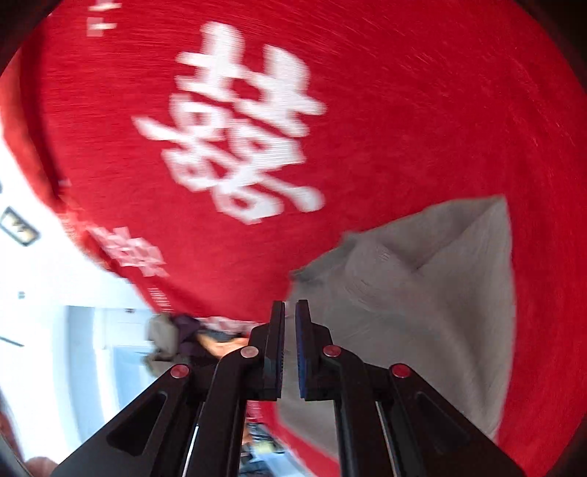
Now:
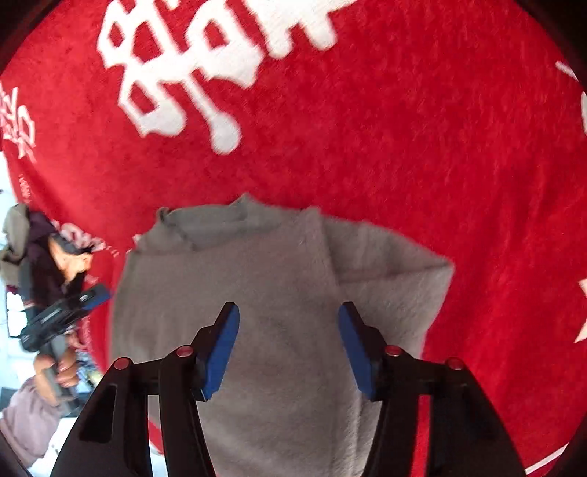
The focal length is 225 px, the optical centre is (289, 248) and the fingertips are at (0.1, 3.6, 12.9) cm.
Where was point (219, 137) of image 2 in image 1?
[308, 202]
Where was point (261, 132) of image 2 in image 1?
[329, 184]
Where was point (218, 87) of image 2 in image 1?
[285, 172]
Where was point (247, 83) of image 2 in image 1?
[300, 160]
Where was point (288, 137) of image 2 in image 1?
[346, 177]
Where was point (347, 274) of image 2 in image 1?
[424, 256]
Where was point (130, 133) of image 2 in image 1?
[242, 226]
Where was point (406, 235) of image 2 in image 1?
[464, 196]
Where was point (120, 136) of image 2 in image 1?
[236, 230]
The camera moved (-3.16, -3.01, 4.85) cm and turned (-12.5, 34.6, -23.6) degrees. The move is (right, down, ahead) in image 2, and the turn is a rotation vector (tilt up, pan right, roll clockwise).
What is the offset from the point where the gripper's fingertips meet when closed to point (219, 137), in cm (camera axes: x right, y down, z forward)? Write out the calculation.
In image 1: (308, 202)
Lens distortion: too large to triangulate
Depth ≈ 15.6 cm
Right of the camera ≈ -5.5 cm
Down from the camera ≈ -8.8 cm
Offset = (right, down, depth) − fingertips = (-5.5, -8.8, 15.6) − (0.1, 3.6, 12.9) = (-5.6, -12.4, 2.7) cm
Would closing now pinch that exact spot? no
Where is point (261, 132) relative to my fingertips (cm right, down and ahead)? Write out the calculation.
In image 1: (329, 184)
Lens distortion: too large to triangulate
Depth ≈ 14.8 cm
Right of the camera ≈ -2.0 cm
Down from the camera ≈ -8.5 cm
Offset = (right, down, depth) − fingertips = (-2.0, -8.5, 14.8) − (0.1, 3.6, 12.9) = (-2.1, -12.1, 1.9) cm
Would closing now pinch that exact spot? no
